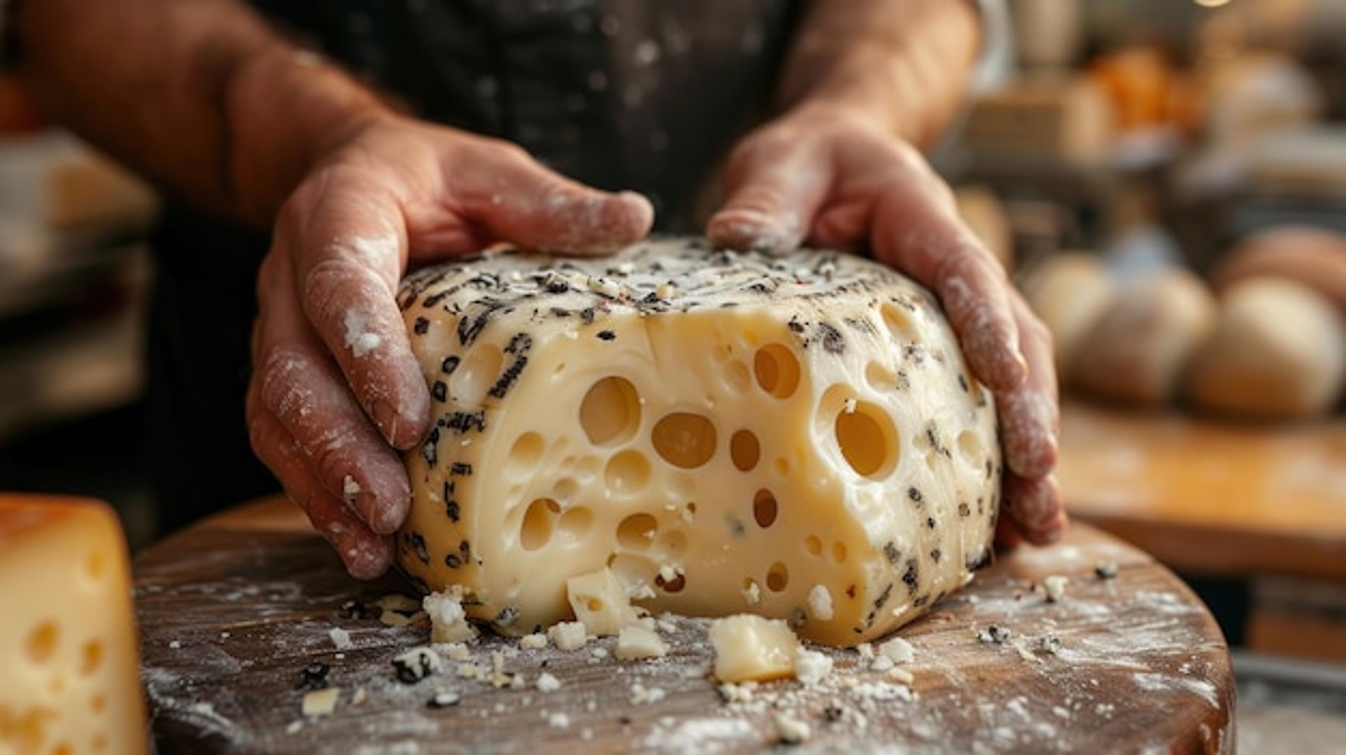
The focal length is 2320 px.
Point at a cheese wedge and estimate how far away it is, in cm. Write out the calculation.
Position in the image: (695, 437)
Endpoints: (437, 420), (996, 463)
Span in the image = √((996 - 437)² + (463 - 420)²) = 561 px
Physical span ≈ 18.0 cm
Depth = focal length × physical span / span in the image = 2320 × 18.0 / 561 = 74.4 cm
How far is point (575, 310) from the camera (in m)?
0.739
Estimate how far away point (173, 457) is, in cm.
108.7
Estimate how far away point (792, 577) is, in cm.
74.1
